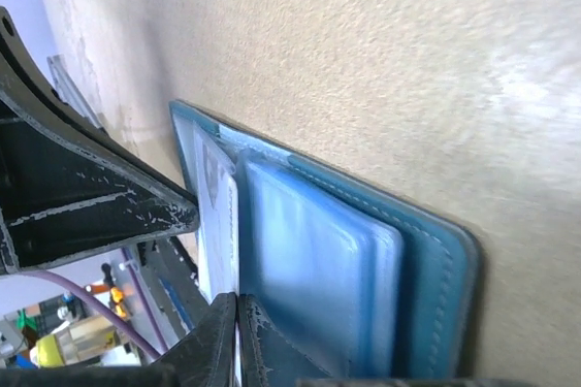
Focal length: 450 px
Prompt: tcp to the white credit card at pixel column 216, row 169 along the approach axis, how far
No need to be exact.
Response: Roughly 4cm.

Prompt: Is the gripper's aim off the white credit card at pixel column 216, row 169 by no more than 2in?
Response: Yes.

